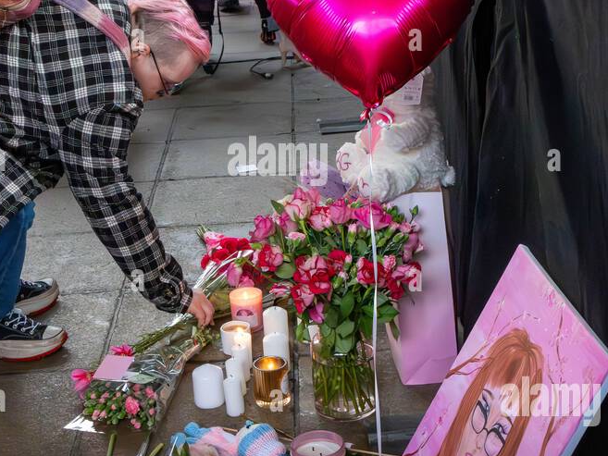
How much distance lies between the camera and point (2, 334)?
3.75 metres

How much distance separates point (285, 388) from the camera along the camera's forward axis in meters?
3.52

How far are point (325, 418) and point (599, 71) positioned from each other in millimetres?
1610

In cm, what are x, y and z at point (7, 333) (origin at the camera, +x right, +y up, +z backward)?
(-102, -36, -376)

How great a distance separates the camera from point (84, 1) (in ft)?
10.2

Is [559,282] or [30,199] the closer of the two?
[559,282]

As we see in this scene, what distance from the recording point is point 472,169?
3270mm

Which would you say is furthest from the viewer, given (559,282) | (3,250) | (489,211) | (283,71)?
(283,71)

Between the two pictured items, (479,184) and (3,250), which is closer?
(479,184)

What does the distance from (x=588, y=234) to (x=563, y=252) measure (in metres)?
0.19

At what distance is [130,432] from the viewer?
10.9ft

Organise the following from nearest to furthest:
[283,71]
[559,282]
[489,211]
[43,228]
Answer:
[559,282]
[489,211]
[43,228]
[283,71]

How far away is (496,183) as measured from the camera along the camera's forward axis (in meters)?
2.92

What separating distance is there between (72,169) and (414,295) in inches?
42.9

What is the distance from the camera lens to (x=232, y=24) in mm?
8130

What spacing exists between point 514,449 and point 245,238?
2.04m

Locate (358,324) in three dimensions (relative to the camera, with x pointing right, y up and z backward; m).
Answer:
(0.16, -0.28, -3.14)

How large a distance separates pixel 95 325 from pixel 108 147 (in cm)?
108

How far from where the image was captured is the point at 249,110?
6.25 metres

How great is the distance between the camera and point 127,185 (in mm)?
3182

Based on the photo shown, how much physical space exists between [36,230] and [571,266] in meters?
3.02

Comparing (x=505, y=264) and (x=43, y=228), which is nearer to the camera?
(x=505, y=264)

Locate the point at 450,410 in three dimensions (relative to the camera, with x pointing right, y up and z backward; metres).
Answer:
(0.36, -0.45, -2.72)
